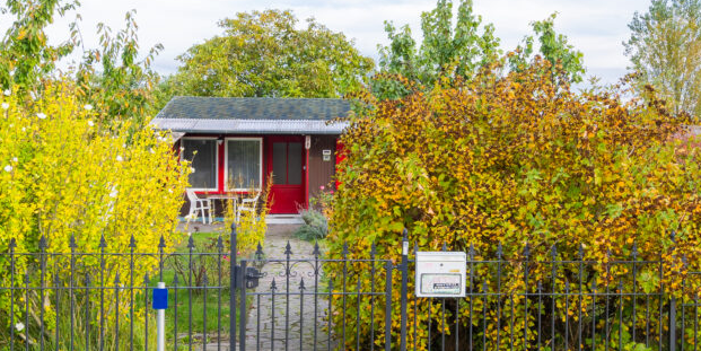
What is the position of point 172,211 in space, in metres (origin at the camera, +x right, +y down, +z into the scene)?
(-1.53, 0.32, 7.81)

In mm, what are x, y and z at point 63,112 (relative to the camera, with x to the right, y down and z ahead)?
(-2153, -485, 6902)

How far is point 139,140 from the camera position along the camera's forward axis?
7.99 m

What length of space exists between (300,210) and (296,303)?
888 centimetres

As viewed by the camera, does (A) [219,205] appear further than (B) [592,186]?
Yes

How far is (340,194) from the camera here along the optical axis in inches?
287

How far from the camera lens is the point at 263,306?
10.6 metres

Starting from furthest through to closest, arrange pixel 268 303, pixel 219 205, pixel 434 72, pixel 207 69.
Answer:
1. pixel 207 69
2. pixel 219 205
3. pixel 434 72
4. pixel 268 303

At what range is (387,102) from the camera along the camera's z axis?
705cm

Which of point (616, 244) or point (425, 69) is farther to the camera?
point (425, 69)

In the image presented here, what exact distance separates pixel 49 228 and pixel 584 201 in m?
3.96

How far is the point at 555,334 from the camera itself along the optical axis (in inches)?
255

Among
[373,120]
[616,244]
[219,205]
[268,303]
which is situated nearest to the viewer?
[616,244]

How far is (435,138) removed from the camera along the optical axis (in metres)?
6.57

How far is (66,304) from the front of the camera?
22.6 ft

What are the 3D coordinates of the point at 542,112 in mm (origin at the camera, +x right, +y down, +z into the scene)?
(1445, -477, 6280)

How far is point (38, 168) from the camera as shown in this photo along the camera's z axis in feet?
21.7

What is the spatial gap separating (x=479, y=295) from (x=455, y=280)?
29cm

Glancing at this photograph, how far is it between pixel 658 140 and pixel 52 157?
4.54 meters

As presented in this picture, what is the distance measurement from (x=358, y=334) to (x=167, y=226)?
2293mm

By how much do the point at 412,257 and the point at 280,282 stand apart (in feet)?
21.2

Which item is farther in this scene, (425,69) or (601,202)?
(425,69)

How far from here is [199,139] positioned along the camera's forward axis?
77.7 ft
